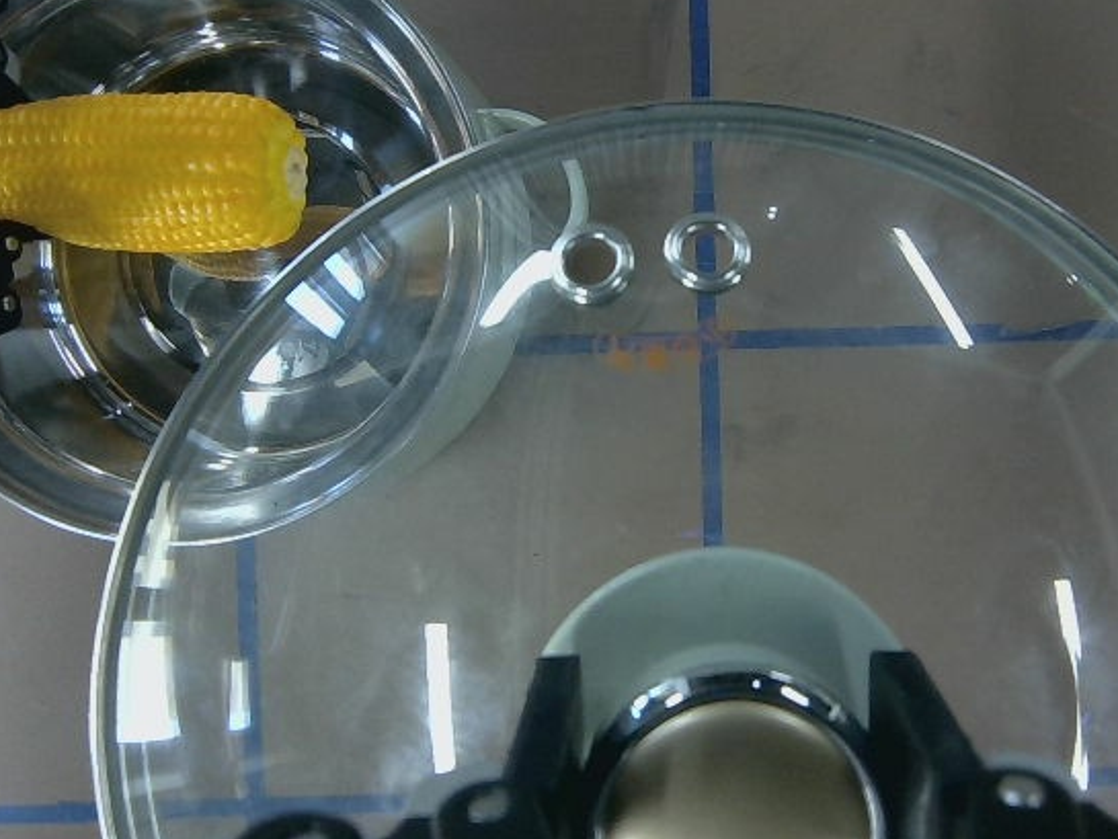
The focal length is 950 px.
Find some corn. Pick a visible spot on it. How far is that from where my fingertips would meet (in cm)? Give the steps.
Where the fingertips would meet: pixel (724, 705), depth: about 16.0 cm
Corn: pixel (189, 171), depth: about 33.0 cm
Forward = object depth - fingertip depth = 33.0 - 16.0 = 17.0 cm
Right of the fingertips: about -17.5 cm
Down from the fingertips: about -12.2 cm
Total distance = sqrt(forward^2 + right^2 + down^2) = sqrt(17.0^2 + (-17.5)^2 + (-12.2)^2) = 27.3 cm
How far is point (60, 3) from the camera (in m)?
0.37
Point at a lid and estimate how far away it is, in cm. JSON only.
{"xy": [965, 401], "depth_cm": 44.6}
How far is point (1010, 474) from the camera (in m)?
0.44
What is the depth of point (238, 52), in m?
0.43
